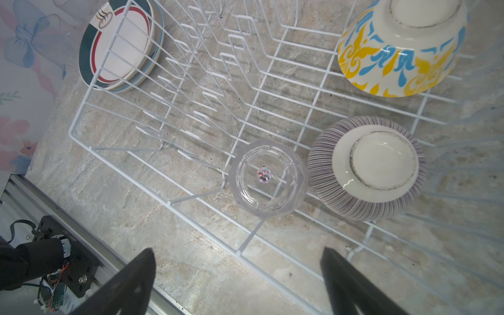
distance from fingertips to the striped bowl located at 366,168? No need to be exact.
5 inches.
